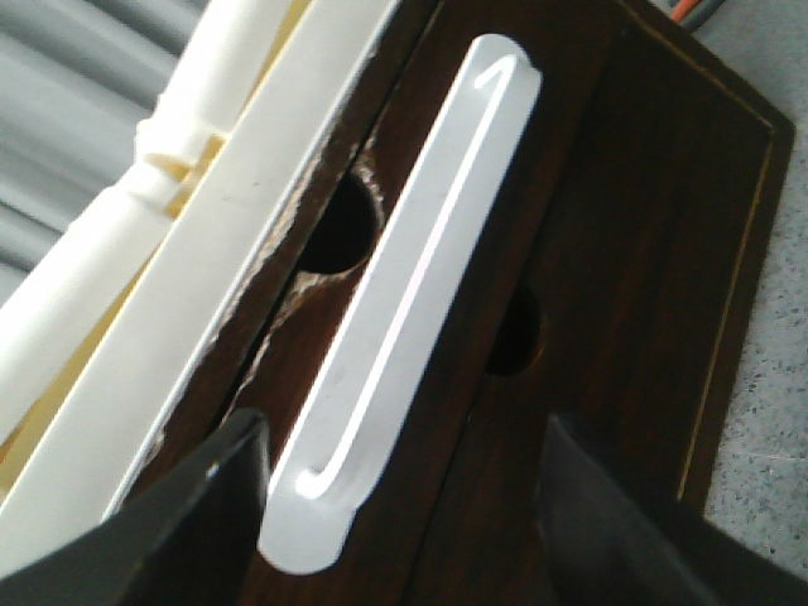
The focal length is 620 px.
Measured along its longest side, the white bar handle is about 7.6 inches.
